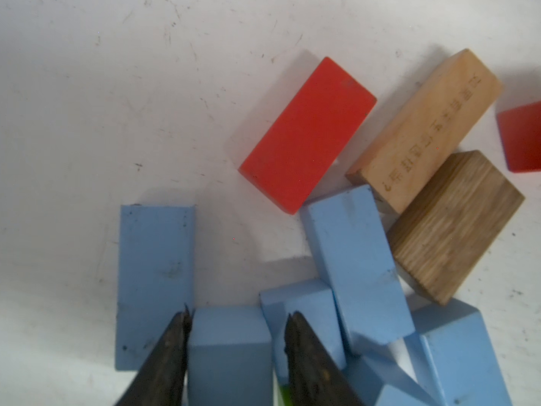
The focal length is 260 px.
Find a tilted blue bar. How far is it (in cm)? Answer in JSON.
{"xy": [358, 268], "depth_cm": 10.8}
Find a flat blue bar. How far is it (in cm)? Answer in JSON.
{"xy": [154, 272], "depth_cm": 10.2}
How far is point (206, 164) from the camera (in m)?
0.12
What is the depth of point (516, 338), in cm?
12.3
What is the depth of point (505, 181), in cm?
11.2
